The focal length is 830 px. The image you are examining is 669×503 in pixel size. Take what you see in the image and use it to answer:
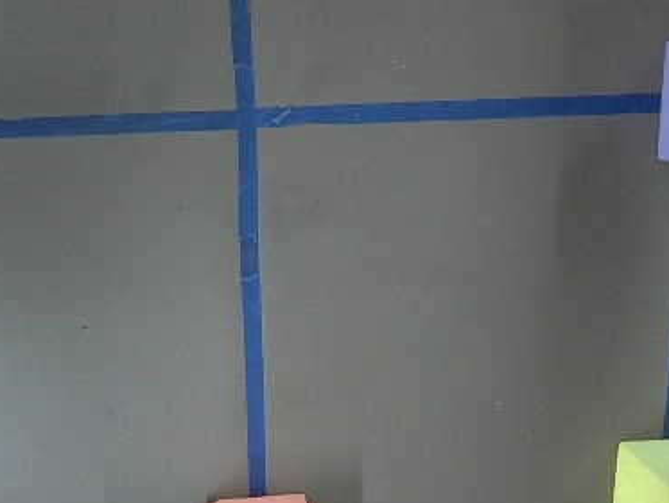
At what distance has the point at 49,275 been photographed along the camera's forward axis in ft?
1.444

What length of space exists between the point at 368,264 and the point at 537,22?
147 millimetres

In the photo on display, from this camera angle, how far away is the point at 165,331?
452 mm

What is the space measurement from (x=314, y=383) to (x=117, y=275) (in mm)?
124

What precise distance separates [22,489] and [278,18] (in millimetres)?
298

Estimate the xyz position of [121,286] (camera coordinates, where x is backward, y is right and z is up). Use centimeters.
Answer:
(-44.5, -11.6, -1.9)

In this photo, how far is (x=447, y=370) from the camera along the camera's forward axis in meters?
0.470

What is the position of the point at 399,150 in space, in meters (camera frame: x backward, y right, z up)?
(-0.444, 0.033, 0.052)

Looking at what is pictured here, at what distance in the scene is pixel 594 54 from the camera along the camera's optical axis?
0.444 meters

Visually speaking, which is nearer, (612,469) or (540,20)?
(540,20)

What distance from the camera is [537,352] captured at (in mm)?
472

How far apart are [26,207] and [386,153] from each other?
192 mm

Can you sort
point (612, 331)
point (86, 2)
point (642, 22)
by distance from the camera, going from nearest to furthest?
point (86, 2)
point (642, 22)
point (612, 331)

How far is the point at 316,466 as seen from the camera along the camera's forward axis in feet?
1.557

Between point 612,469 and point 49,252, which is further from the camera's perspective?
point 612,469

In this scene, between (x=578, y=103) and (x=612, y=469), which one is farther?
(x=612, y=469)

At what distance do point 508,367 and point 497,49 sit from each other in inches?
6.68

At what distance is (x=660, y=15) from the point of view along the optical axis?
443mm

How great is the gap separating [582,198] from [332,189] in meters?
0.131

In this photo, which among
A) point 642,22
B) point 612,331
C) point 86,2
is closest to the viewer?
point 86,2

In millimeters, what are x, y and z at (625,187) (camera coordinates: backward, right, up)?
(-458, 151, 33)

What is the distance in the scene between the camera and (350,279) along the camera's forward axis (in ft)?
1.494

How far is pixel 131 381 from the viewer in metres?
0.455
